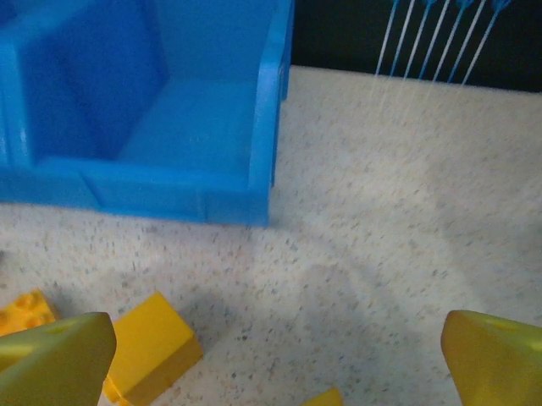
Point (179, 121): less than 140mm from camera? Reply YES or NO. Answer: NO.
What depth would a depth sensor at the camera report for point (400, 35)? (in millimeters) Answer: About 399mm.
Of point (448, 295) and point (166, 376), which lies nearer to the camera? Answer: Point (166, 376).
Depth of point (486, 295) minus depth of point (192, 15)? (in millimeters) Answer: About -120mm.
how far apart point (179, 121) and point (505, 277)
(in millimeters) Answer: About 295mm.
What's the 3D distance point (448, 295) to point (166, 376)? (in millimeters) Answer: About 171mm.
